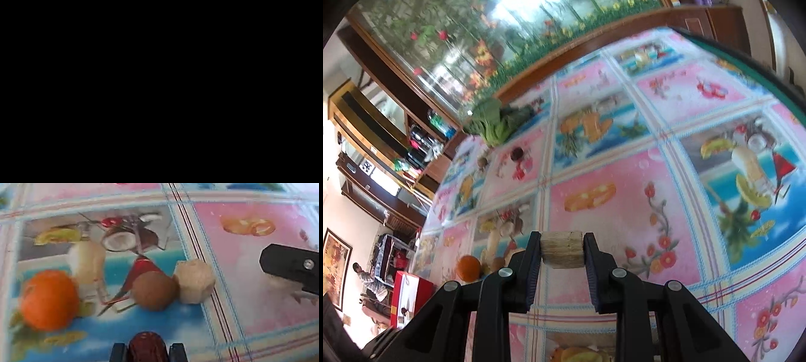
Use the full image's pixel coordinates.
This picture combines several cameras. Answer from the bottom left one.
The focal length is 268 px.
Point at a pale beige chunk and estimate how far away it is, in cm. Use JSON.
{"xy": [193, 280], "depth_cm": 14.9}
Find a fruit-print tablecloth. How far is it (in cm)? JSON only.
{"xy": [258, 303], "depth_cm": 16.3}
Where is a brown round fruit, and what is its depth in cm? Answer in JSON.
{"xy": [156, 291], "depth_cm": 14.5}
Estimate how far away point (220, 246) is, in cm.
18.9
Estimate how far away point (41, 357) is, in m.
0.14
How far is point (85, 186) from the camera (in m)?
0.23
